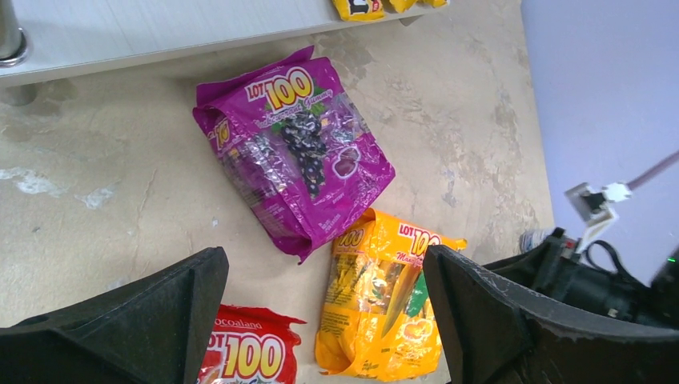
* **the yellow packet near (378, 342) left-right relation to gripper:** Right.
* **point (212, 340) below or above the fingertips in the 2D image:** Below.
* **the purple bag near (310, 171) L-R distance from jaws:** Left 0.023 m.
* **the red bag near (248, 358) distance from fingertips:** 0.129 m.
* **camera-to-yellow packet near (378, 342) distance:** 0.326 m.
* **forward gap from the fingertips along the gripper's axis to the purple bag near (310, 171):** 0.146 m.
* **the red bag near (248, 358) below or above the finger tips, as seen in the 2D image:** Below.
